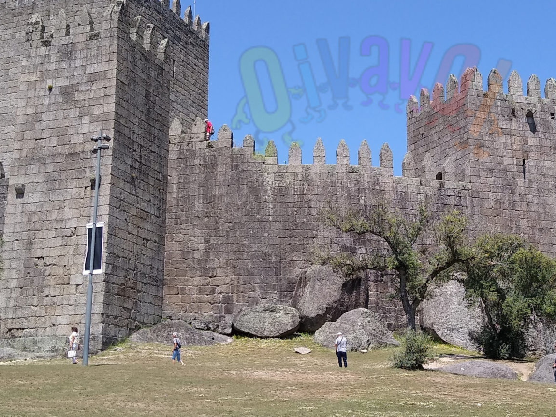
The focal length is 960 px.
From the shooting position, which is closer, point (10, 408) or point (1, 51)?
point (10, 408)

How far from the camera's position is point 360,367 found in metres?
27.8

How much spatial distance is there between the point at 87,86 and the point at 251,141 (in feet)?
22.9

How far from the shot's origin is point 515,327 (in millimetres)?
31658

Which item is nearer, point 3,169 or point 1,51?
point 3,169

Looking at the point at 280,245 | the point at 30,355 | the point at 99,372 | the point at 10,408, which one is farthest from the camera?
the point at 280,245

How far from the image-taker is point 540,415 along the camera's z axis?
19802mm

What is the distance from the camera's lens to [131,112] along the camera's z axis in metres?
33.6

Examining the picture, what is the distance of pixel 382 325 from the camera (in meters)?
33.7

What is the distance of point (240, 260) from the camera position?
118ft

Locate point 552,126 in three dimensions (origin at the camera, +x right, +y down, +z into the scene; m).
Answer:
(11.70, -3.50, 39.78)

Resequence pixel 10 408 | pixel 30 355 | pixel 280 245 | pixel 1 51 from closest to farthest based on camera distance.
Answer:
pixel 10 408
pixel 30 355
pixel 280 245
pixel 1 51

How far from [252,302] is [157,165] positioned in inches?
240

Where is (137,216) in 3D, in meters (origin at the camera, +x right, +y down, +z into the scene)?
(-4.83, 0.26, 33.86)

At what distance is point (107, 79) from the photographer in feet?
107

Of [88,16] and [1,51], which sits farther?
[1,51]

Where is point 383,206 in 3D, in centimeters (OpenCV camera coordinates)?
(409, -8, 3696)

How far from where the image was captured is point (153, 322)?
34.1m

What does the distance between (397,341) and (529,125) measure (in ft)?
39.6

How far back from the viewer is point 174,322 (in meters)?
33.7

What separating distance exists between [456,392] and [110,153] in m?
14.9

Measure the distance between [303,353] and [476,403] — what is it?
34.7ft

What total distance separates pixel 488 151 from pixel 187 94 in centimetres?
1568
